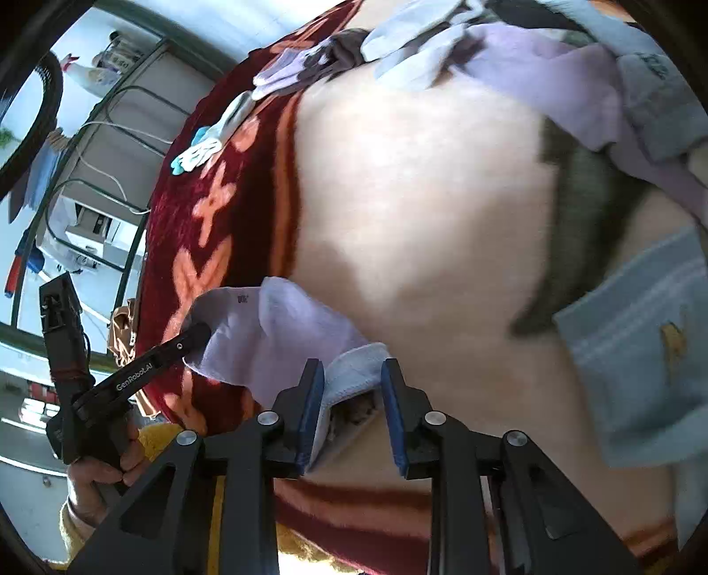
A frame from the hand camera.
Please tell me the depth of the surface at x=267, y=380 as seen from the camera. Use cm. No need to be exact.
It's roughly 18 centimetres from the lens.
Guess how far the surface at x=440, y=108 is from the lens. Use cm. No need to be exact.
Somewhere near 13 centimetres.
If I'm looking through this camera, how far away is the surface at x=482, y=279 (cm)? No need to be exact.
It's 12 centimetres away.
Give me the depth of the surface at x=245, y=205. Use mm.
About 230 millimetres.
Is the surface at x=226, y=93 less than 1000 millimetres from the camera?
Yes.
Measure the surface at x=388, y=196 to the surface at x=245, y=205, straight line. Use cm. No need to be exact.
Around 15 centimetres.
